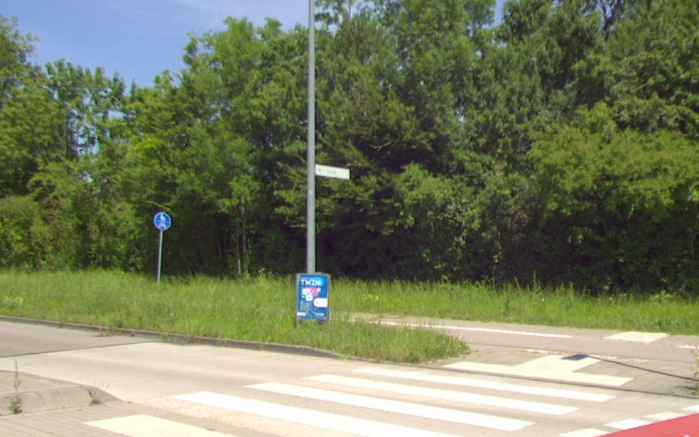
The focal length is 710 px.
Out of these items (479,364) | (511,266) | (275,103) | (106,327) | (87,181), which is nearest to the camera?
(479,364)

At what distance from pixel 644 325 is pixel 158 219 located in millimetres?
17389

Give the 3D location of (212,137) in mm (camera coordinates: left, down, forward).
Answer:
(5720, -3291, 30321)

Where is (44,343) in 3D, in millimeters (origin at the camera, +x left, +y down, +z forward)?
(5924, 2374, 14130)

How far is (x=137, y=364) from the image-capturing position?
10911 millimetres

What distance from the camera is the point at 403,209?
22.9 metres

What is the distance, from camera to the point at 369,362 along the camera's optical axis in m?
11.1

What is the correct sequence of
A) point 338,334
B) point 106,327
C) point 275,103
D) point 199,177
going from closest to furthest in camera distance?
point 338,334, point 106,327, point 275,103, point 199,177

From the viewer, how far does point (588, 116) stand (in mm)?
21898

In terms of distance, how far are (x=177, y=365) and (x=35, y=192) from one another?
37.7 m

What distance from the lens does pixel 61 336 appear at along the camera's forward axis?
51.1 feet

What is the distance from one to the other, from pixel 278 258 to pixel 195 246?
5.29m

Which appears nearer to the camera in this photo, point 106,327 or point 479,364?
point 479,364

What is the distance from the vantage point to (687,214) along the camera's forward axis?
18278mm

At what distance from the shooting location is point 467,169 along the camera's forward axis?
74.2ft

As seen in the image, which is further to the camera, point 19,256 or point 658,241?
point 19,256

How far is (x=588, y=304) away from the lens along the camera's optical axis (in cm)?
1715

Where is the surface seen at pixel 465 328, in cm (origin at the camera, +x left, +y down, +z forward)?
(-254, 232, 1517)

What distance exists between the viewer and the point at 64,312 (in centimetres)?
1762

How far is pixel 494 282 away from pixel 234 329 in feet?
34.3

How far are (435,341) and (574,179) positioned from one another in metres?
8.18

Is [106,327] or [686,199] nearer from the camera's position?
[106,327]

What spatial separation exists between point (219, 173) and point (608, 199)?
1495 centimetres
